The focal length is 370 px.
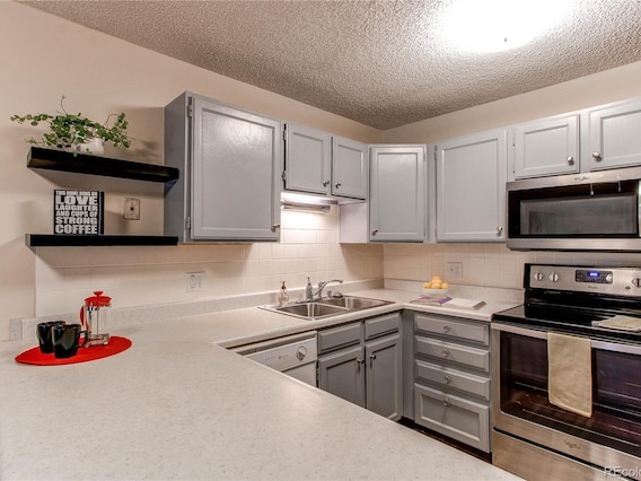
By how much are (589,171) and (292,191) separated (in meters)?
1.77

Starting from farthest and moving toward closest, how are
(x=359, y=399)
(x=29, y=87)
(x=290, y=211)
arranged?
1. (x=290, y=211)
2. (x=359, y=399)
3. (x=29, y=87)

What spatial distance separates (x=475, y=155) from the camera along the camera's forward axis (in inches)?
104

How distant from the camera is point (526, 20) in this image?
71.3 inches

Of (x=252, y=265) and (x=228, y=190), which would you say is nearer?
(x=228, y=190)

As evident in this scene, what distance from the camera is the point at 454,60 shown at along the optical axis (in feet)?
7.30

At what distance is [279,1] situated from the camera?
1693mm

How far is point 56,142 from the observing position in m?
1.66

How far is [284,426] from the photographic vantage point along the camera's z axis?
90 cm

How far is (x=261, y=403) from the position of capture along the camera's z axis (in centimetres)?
103

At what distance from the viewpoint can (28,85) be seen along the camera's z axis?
1726mm

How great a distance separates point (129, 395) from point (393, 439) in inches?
30.2

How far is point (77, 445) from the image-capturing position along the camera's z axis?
82 cm

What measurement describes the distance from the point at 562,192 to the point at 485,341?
0.99 meters

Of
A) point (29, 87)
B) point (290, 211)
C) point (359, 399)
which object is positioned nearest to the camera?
point (29, 87)

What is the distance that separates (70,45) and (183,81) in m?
0.58

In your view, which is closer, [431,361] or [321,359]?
[321,359]

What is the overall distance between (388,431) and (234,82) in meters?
2.34

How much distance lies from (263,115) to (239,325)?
48.7 inches

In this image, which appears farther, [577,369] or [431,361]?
[431,361]

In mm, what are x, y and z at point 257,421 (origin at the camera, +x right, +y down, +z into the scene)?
(-155, 449, 922)

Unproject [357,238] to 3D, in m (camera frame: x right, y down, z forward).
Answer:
(0.30, -0.01, 3.05)

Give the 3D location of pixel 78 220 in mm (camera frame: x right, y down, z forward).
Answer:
(-1098, -90, 1675)
